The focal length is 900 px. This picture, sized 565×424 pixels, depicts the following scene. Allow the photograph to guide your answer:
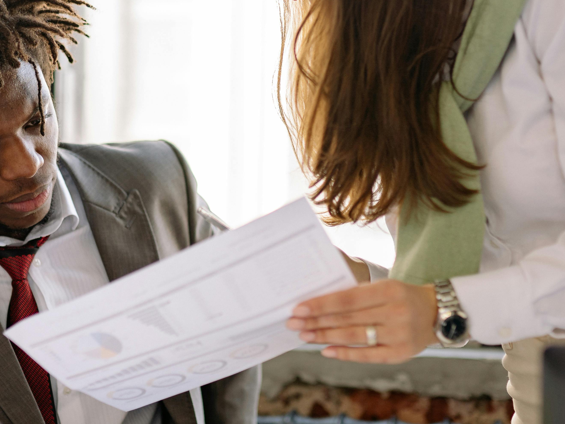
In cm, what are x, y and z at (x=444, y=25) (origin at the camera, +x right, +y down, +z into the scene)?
(18, -21, 104)

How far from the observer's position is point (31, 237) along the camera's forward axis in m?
1.46

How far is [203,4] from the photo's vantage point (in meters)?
2.20

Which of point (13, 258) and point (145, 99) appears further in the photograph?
point (145, 99)

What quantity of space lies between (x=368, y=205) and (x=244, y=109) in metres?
1.09

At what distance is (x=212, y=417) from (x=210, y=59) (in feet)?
3.14

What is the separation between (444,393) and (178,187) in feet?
2.85

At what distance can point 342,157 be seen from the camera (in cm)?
109

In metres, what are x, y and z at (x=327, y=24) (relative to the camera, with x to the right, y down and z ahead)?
(0.05, -0.22, 1.08)

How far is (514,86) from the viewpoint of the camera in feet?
3.30

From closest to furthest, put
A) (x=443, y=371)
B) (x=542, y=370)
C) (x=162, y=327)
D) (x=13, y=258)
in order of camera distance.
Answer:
1. (x=542, y=370)
2. (x=162, y=327)
3. (x=13, y=258)
4. (x=443, y=371)

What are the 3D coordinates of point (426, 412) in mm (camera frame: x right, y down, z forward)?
(341, 477, 2144)

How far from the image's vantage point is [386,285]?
3.08 feet

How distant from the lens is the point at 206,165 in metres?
2.24

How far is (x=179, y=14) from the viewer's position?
7.25 feet

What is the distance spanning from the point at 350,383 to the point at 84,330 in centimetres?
133

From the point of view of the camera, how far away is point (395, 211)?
3.95ft

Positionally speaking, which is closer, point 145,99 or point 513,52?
point 513,52

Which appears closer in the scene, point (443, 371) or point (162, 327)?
point (162, 327)

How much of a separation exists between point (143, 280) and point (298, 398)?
4.59 feet

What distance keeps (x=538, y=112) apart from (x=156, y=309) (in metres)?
0.47

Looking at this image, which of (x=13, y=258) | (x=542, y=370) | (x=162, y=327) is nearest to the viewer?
(x=542, y=370)

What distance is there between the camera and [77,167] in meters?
1.59
